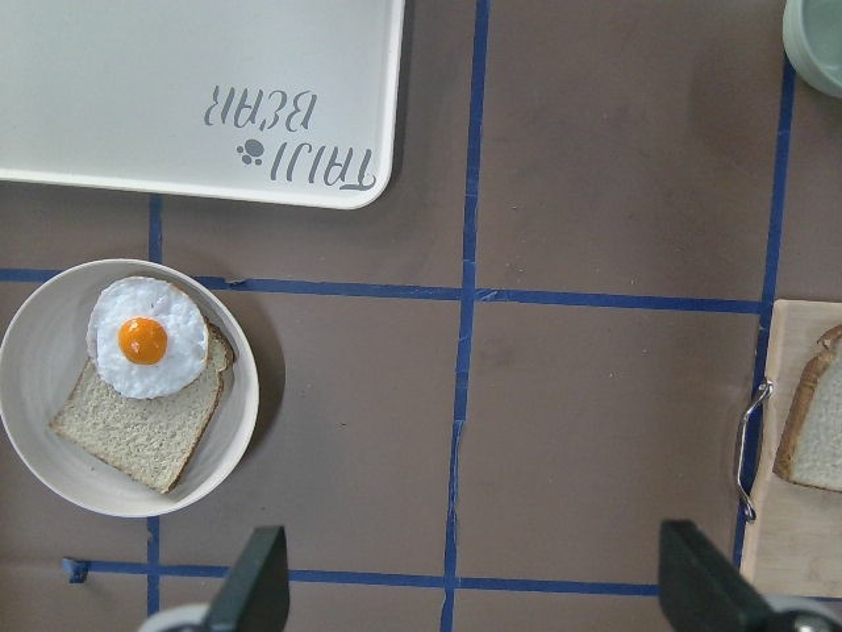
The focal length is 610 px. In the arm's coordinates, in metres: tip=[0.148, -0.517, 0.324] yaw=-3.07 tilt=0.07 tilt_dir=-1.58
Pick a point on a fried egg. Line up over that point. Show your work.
Fried egg: pixel (148, 329)
Spot straight below the gripper: (438, 372)
Gap right in the picture ≈ -0.213 m
Gap up in the picture ≈ 0.040 m
Picture right, in the arm's axes = (cos(yaw), sin(yaw)) = (cos(-3.07), sin(-3.07)) = (-0.997, -0.072)
Picture up, in the arm's axes = (-sin(yaw), cos(yaw)) = (0.072, -0.997)
Move = gap right × picture right + gap up × picture up = -0.213 × (-0.997, -0.072) + 0.040 × (0.072, -0.997) = (0.215, -0.025) m
Goal = tip + move = (0.148, -0.517) + (0.215, -0.025) = (0.363, -0.542) m
Length of the move = √(0.215² + (-0.025)²) = 0.216 m
Lined up to begin with (within 0.02 m)? 0.216 ≥ 0.02, so no
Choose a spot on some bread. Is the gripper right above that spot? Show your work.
Bread: pixel (145, 437)
Spot straight below the gripper: (438, 372)
Gap right in the picture ≈ -0.226 m
Gap up in the picture ≈ -0.043 m
Picture right, in the arm's axes = (cos(yaw), sin(yaw)) = (cos(-3.07), sin(-3.07)) = (-0.997, -0.072)
Picture up, in the arm's axes = (-sin(yaw), cos(yaw)) = (0.072, -0.997)
Move = gap right × picture right + gap up × picture up = -0.226 × (-0.997, -0.072) + (-0.043) × (0.072, -0.997) = (0.222, 0.059) m
Goal = tip + move = (0.148, -0.517) + (0.222, 0.059) = (0.370, -0.458) m
Length of the move = √(0.222² + 0.059²) = 0.230 m
Lined up (within 0.02 m)? 0.230 ≥ 0.02, so no
